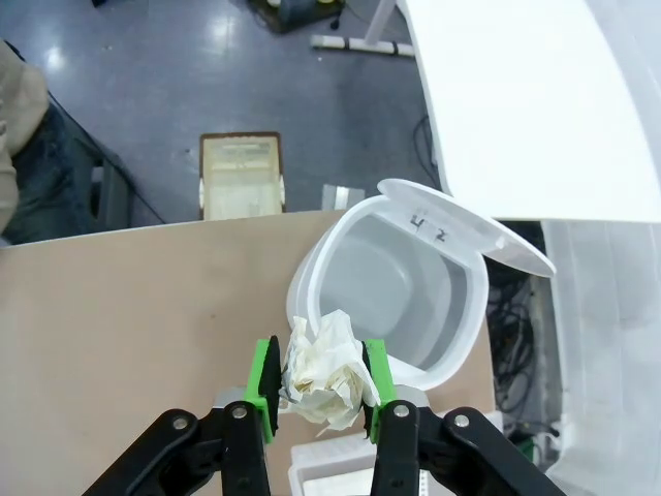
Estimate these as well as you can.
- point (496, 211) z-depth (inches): 18
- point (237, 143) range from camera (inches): 44
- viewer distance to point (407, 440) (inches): 3
